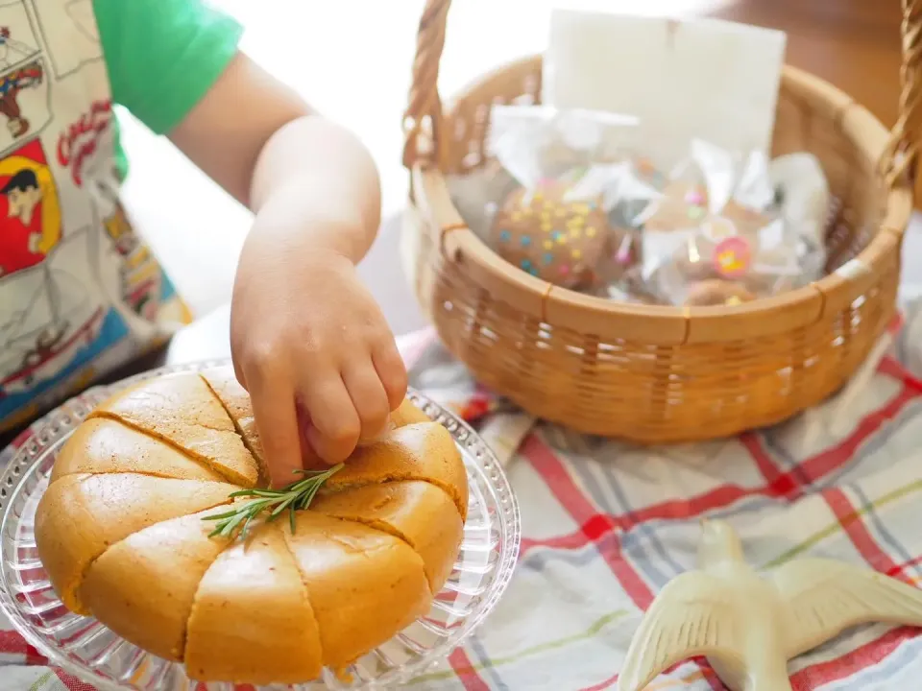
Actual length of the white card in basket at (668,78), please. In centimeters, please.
10.8 centimeters.

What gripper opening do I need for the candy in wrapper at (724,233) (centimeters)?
7.8 centimeters.

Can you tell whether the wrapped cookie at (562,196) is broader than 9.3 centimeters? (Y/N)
N.

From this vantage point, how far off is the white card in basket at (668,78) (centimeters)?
67.1 centimeters.

